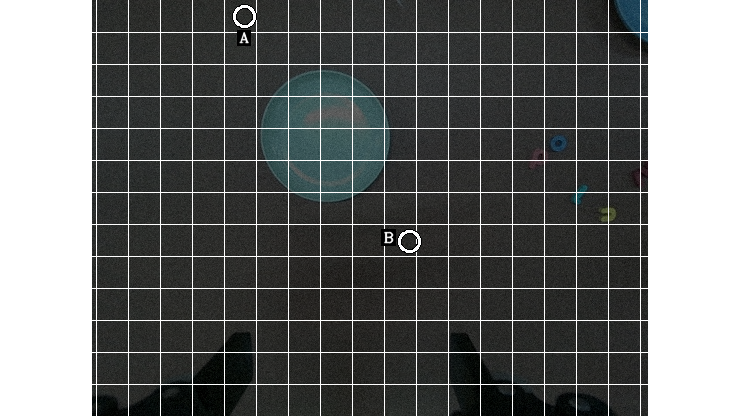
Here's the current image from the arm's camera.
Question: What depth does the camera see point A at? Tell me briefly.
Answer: Its depth is about 0.502 m.

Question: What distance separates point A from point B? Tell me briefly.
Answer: I get 0.433 m.

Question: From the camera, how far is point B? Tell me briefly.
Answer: Looks like 0.569 m.

